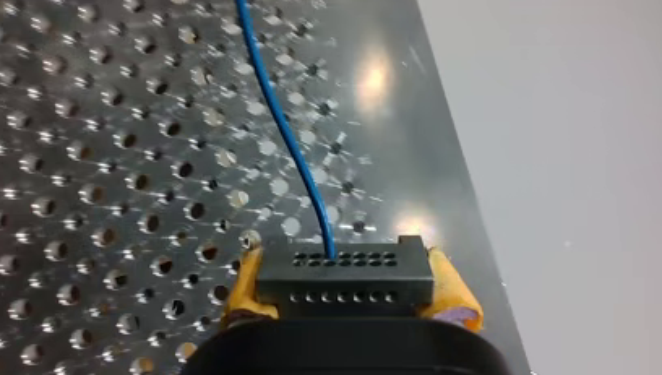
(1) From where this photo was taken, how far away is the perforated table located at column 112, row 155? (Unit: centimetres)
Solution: 22.1
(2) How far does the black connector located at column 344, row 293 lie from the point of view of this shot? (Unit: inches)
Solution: 4.3
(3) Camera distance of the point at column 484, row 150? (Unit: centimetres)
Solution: 25.0
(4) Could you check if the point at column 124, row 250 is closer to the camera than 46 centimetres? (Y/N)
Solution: Y
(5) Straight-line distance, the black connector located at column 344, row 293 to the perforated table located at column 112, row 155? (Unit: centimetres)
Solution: 15.5
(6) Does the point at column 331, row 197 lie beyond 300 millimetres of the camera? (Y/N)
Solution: N
